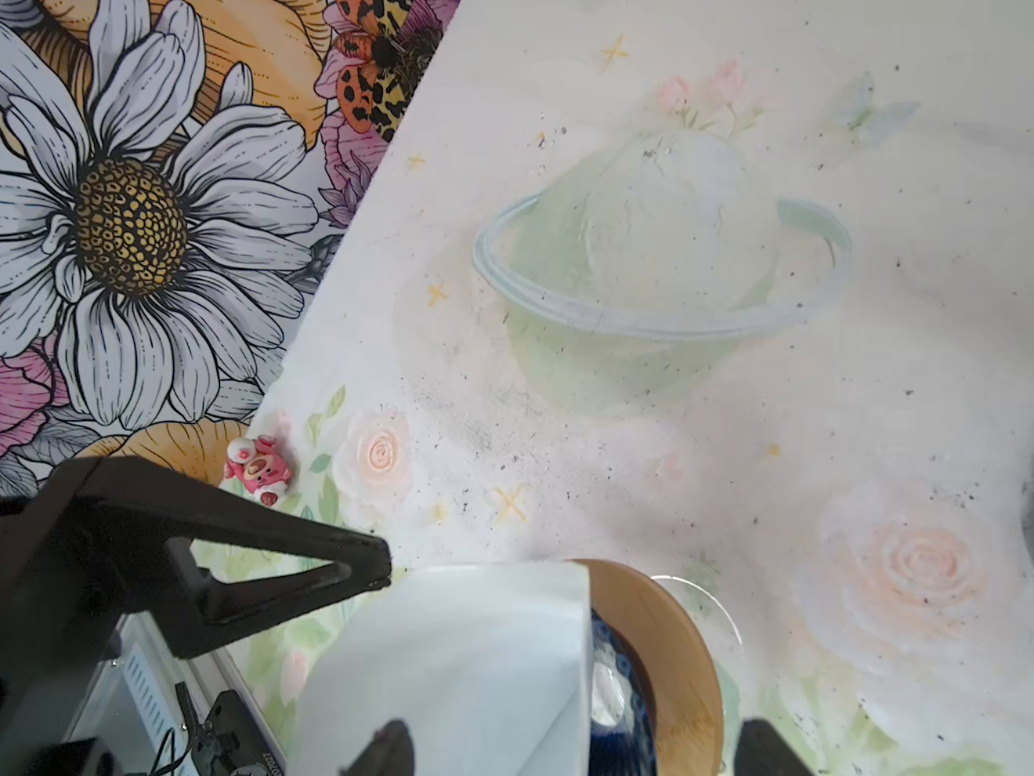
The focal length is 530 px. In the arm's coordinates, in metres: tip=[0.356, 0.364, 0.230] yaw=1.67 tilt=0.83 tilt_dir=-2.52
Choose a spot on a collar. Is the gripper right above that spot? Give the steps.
Collar: pixel (682, 666)
Spot straight below the gripper: (706, 668)
Offset right in the image: about -0.008 m
Offset up in the image: about 0.001 m
Image right, in the arm's axes = (cos(yaw), sin(yaw)) = (cos(1.67), sin(1.67)) = (-0.099, 0.995)
Image up, in the arm's axes = (-sin(yaw), cos(yaw)) = (-0.995, -0.099)
Move = offset right * image right + offset up * image up = -0.008 * (-0.099, 0.995) + 0.001 * (-0.995, -0.099) = (0.000, -0.008) m
Target = tip + move = (0.356, 0.364) + (0.000, -0.008) = (0.356, 0.356) m
Length of the move = sqrt(0.000^2 + (-0.008)^2) = 0.008 m
Lined up (within 0.02 m)? 0.008 < 0.02, so yes
